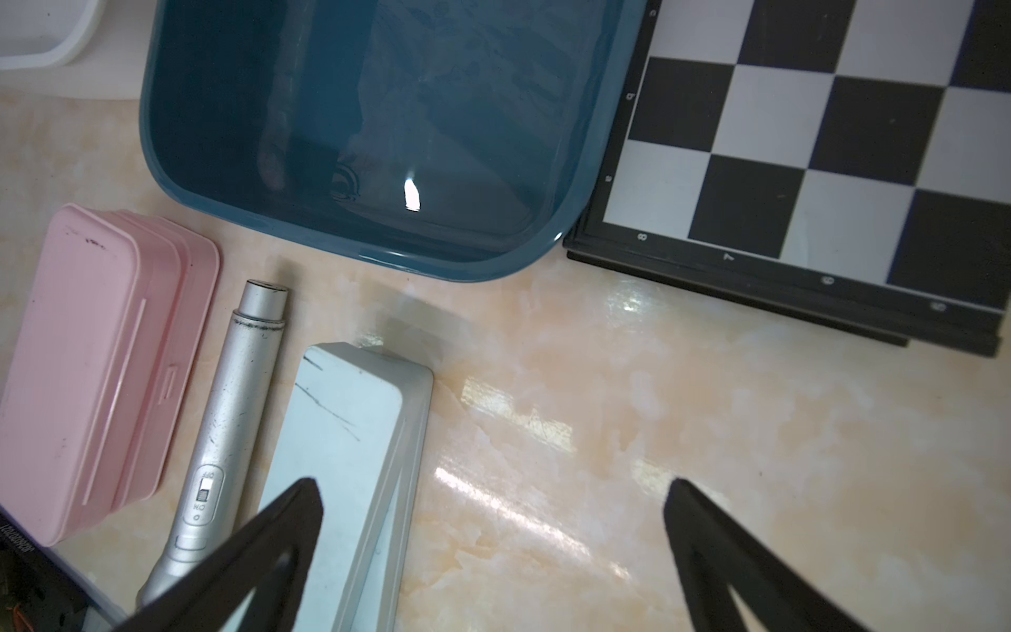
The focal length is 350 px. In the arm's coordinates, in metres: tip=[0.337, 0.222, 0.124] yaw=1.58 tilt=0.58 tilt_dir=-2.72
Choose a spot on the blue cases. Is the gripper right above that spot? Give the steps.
Blue cases: at (338, 438)
Going straight down, the gripper lands at: (545, 410)
Error right in the image ≈ -0.101 m
Error up in the image ≈ -0.009 m
Image right, in the arm's axes = (cos(yaw), sin(yaw)) = (cos(1.58), sin(1.58)) = (-0.009, 1.000)
Image up, in the arm's axes = (-sin(yaw), cos(yaw)) = (-1.000, -0.009)
Move = error right × image right + error up × image up = -0.101 × (-0.009, 1.000) + (-0.009) × (-1.000, -0.009) = (0.010, -0.101) m
Target = tip + move = (0.337, 0.222) + (0.010, -0.101) = (0.347, 0.121) m
Distance to move = √(0.010² + (-0.101)²) = 0.101 m
Lined up (within 0.02 m)? 0.101 ≥ 0.02, so no
